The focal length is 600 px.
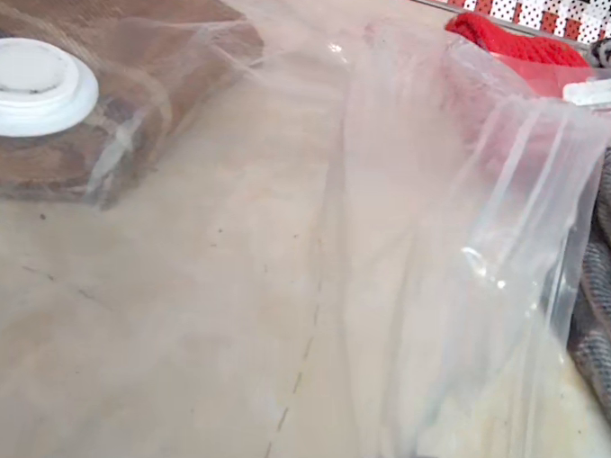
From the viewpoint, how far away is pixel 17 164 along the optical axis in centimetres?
29.2

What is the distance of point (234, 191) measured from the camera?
1.052ft

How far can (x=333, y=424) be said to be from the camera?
0.839 feet

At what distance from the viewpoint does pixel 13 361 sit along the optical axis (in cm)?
24.2

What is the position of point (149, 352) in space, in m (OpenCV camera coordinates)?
(-0.058, 0.043, 0.256)

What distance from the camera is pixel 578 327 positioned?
30.7 centimetres

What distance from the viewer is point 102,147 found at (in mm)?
310

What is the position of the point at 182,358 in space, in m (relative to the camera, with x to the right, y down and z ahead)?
(-0.046, 0.046, 0.257)

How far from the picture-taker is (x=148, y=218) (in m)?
0.295

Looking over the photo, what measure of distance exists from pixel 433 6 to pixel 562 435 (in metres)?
0.426

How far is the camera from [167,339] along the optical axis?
0.856 feet

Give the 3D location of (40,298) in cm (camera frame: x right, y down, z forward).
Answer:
(-10.0, 2.3, 25.8)

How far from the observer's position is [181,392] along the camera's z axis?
249 millimetres
